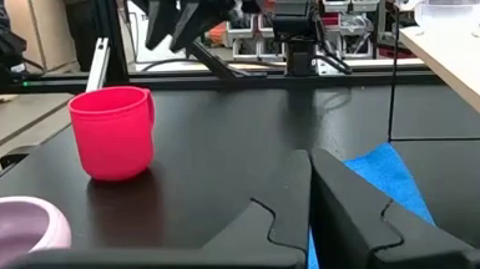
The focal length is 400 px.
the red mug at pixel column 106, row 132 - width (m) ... 0.082
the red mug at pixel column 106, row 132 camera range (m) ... 0.429
